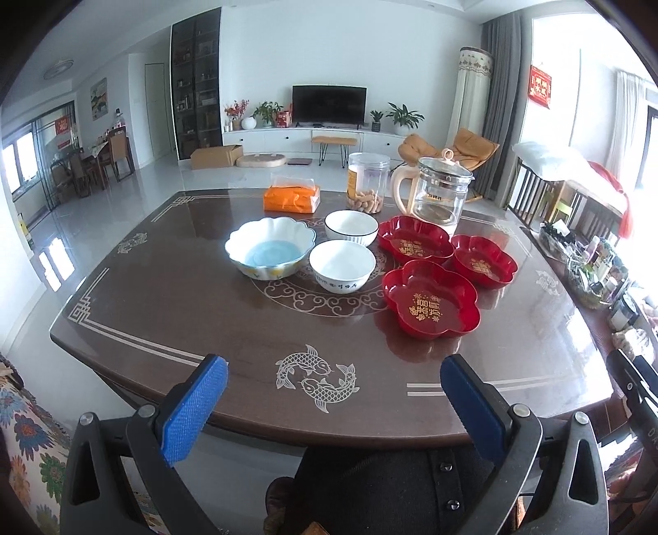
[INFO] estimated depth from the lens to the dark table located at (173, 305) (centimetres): 40.2
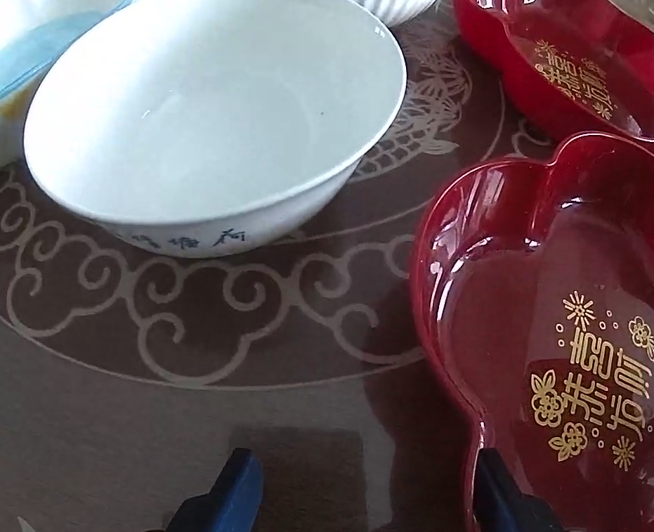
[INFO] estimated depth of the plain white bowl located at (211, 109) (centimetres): 14.8
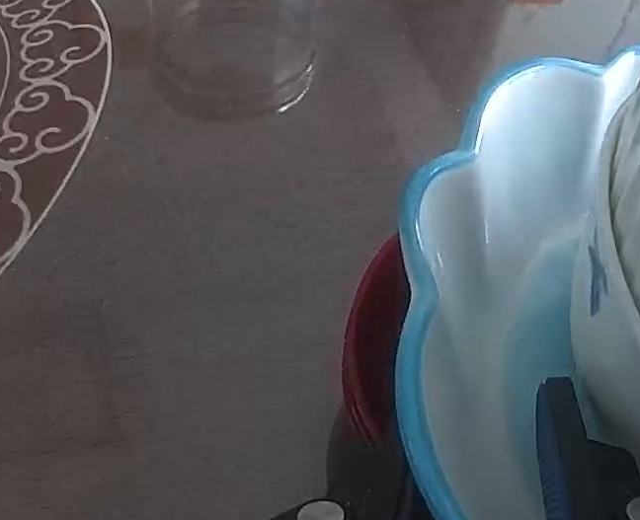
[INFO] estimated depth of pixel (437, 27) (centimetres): 30.9
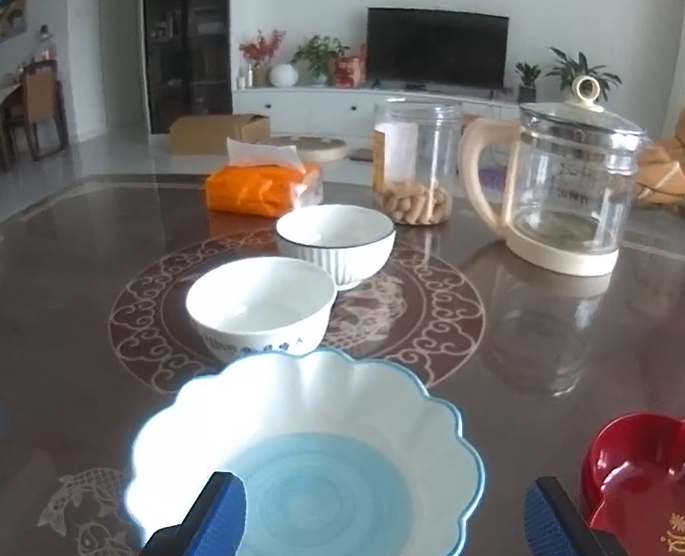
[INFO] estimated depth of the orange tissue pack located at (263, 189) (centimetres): 64.3
